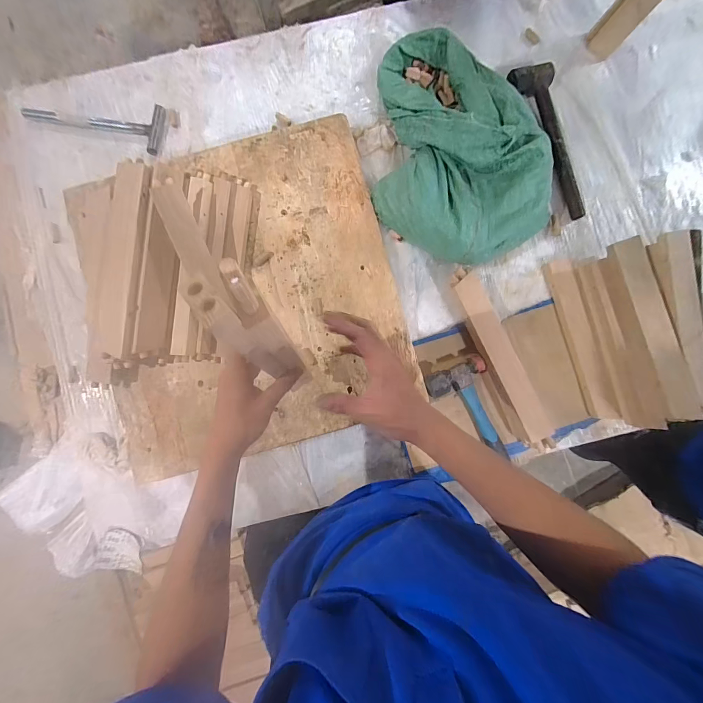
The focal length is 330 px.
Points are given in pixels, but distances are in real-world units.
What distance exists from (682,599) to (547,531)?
10.8 cm

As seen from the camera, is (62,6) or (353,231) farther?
(62,6)

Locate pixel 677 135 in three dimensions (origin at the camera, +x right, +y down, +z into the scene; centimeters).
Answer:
(71.1, -47.1, 72.9)

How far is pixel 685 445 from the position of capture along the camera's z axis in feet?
2.156

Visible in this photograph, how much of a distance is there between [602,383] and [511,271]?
0.938 ft

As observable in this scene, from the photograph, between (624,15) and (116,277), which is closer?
(116,277)

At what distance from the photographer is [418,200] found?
2.011 ft

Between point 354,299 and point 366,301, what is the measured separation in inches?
0.90

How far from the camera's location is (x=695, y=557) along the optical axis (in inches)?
49.27

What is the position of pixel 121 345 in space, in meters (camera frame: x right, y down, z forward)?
(-0.396, -0.010, 0.575)

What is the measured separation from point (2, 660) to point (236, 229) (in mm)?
2402

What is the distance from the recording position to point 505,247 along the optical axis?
2.074ft

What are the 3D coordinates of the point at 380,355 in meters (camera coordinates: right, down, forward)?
(0.031, 0.005, 0.351)

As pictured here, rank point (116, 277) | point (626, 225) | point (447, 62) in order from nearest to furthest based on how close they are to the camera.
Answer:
point (116, 277) < point (447, 62) < point (626, 225)

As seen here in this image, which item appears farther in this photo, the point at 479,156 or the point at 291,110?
the point at 291,110

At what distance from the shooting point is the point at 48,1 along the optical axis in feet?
4.760

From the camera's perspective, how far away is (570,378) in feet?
2.248

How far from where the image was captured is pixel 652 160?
719 mm

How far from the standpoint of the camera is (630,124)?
0.724m

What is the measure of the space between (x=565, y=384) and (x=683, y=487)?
0.299 metres

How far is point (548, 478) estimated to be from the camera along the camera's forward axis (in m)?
1.517

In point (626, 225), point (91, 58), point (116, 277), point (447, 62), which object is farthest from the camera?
point (91, 58)

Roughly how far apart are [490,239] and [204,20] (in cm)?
176.1
